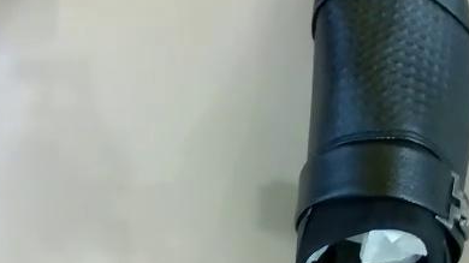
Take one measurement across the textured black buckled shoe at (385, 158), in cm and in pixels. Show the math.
Actual span ≈ 7.1 cm
Edge pixels: (308, 152), (467, 165)
Span in pixels = √((467 - 308)² + (165 - 152)²) = 160 px
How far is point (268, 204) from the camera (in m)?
0.267
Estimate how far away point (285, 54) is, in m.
0.245
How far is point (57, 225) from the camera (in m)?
0.320
